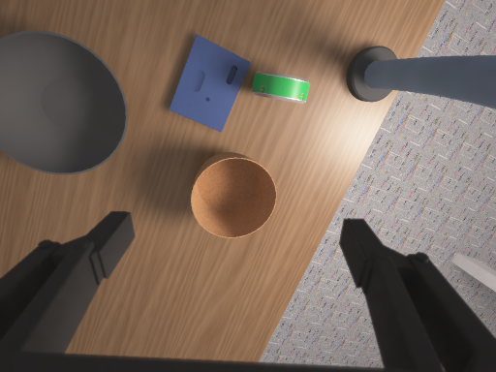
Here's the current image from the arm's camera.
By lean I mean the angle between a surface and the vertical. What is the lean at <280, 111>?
Approximately 90 degrees.
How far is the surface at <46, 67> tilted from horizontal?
Approximately 32 degrees.
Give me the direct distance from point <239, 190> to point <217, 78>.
Approximately 195 mm.
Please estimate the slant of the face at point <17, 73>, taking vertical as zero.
Approximately 46 degrees.
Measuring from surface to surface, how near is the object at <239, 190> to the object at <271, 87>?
Approximately 92 mm.
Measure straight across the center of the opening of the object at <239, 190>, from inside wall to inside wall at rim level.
Approximately 132 mm.
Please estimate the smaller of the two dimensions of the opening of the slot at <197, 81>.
Approximately 16 mm.
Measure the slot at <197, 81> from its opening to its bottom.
Approximately 3 mm.
